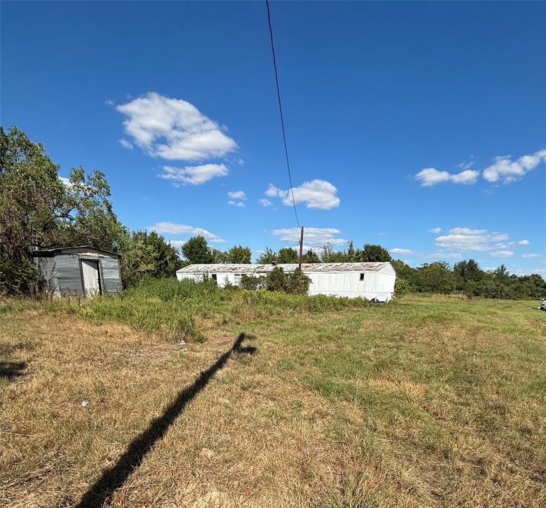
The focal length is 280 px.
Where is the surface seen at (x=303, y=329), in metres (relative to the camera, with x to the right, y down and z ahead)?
(0.95, 2.33, 8.71)

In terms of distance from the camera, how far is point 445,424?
3.29 meters

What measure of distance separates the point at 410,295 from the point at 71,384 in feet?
107

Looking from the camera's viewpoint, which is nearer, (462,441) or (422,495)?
(422,495)

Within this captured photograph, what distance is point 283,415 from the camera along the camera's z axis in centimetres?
334

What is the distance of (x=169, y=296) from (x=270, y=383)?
32.2ft

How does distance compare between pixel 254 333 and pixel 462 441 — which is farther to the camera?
pixel 254 333

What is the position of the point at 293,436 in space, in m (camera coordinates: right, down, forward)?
(0.21, 1.88, 2.92)

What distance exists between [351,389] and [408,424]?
99 cm

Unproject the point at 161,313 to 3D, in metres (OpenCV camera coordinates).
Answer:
(-3.23, 1.72, 8.23)

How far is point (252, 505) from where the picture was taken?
6.72 ft

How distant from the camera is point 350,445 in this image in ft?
9.18

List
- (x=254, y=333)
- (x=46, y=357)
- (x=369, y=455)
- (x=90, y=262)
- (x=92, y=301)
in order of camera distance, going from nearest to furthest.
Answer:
1. (x=369, y=455)
2. (x=46, y=357)
3. (x=254, y=333)
4. (x=92, y=301)
5. (x=90, y=262)

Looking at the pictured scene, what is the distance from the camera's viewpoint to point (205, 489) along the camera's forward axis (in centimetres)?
217

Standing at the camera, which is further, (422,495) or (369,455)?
(369,455)

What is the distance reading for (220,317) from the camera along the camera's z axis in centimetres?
931

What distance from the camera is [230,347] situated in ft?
20.7

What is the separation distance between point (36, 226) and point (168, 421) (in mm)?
16681

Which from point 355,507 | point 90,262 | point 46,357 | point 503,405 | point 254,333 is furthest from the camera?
point 90,262

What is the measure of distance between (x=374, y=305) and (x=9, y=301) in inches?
653

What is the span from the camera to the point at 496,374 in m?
5.06

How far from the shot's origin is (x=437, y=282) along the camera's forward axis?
33.0 meters

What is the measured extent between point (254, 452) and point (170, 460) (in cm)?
75
